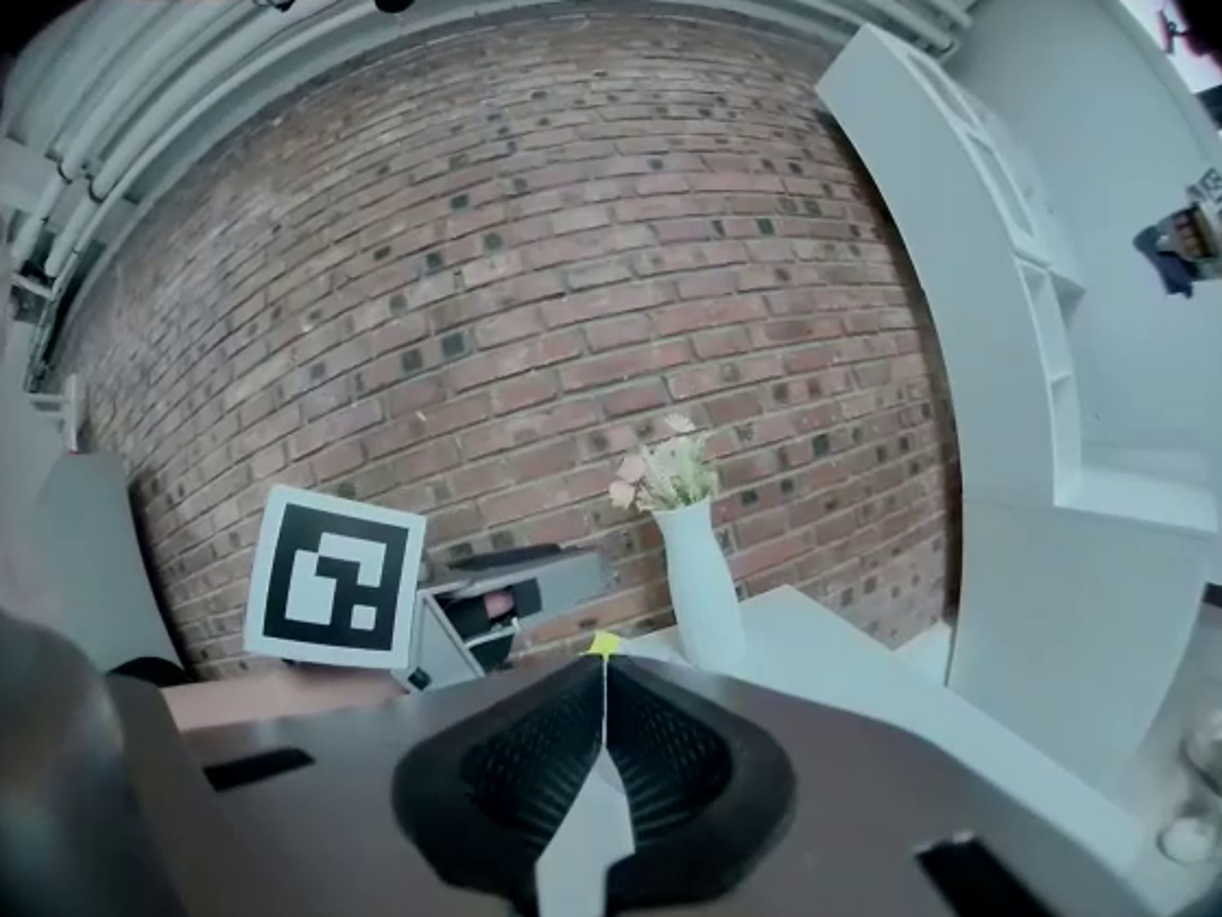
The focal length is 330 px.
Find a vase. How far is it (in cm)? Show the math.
Pixel: (699, 573)
Opposite edges: (670, 592), (732, 579)
Apparent size = √((732 − 670)² + (592 − 579)²) = 63 px
True size ≈ 8.3 cm
Distance from the camera = focal length × true size ÷ apparent size = 330 × 8.3 ÷ 63 = 43.5 cm
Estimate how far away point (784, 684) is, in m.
0.345
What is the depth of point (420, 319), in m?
0.483
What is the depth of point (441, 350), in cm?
49.5
